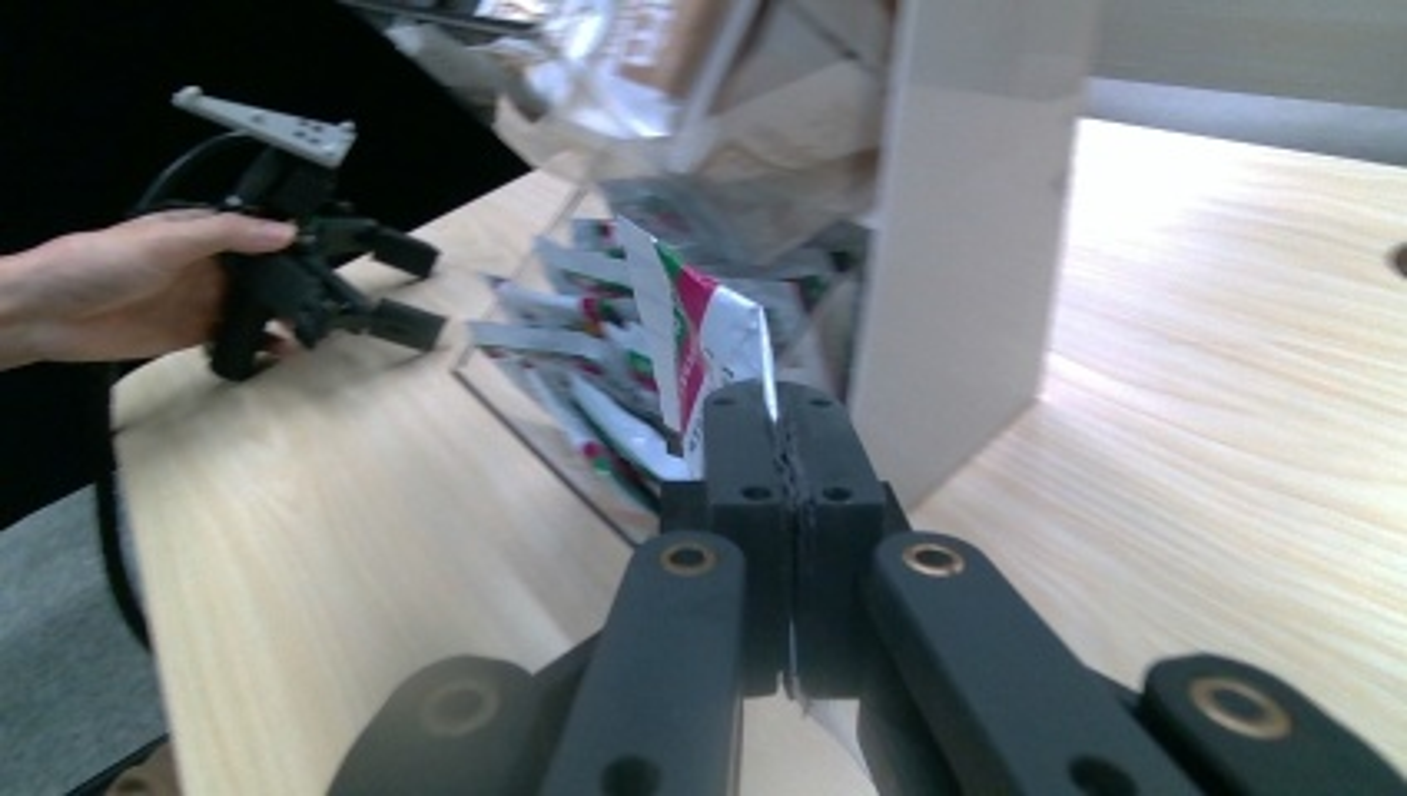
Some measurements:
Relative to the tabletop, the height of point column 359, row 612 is 0.0 inches.
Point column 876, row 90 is 6.3 inches above the tabletop.
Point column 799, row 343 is 3.9 inches above the tabletop.
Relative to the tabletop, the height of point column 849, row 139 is 6.0 inches.
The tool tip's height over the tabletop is 5.8 inches.
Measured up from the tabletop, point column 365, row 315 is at 1.5 inches.
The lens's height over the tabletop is 9.0 inches.
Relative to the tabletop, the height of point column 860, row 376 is 3.2 inches.
